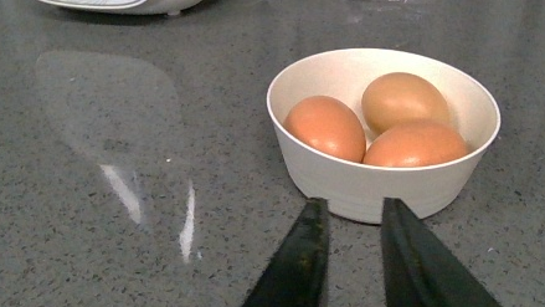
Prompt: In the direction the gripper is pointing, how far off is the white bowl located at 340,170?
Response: The white bowl located at 340,170: 9.5 cm.

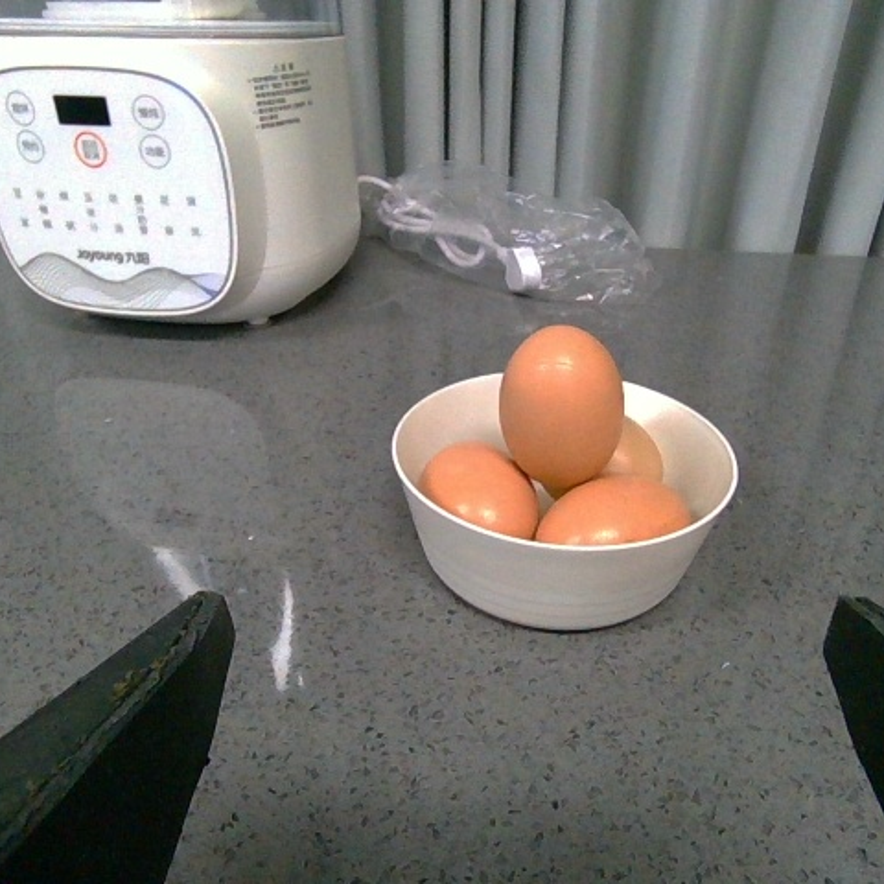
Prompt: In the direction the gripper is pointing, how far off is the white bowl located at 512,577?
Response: The white bowl located at 512,577: 9.9 cm.

